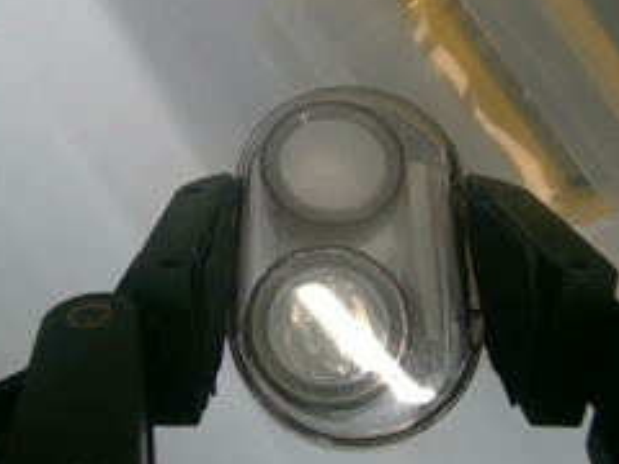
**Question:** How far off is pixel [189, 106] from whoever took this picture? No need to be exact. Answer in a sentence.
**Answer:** Seen from the camera, pixel [189, 106] lies at a depth of 318 mm.

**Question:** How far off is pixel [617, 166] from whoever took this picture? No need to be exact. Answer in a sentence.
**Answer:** Seen from the camera, pixel [617, 166] lies at a depth of 239 mm.

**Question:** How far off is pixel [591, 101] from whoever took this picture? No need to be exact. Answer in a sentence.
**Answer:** Seen from the camera, pixel [591, 101] lies at a depth of 229 mm.

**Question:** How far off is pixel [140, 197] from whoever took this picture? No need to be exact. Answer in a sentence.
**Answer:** Seen from the camera, pixel [140, 197] lies at a depth of 317 mm.

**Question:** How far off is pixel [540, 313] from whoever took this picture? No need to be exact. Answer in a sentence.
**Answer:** Seen from the camera, pixel [540, 313] lies at a depth of 73 mm.

